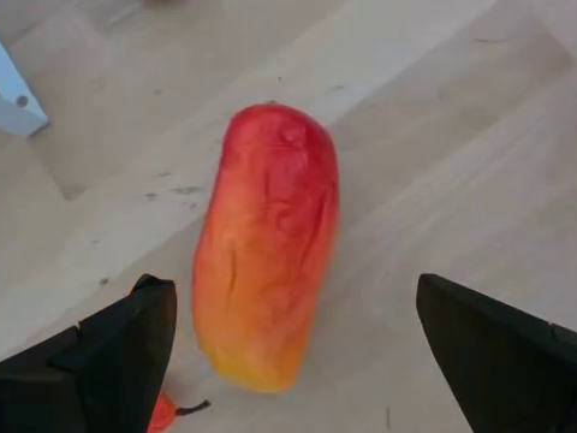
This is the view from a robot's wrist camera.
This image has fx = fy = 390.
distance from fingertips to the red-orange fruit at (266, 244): 3.6 cm
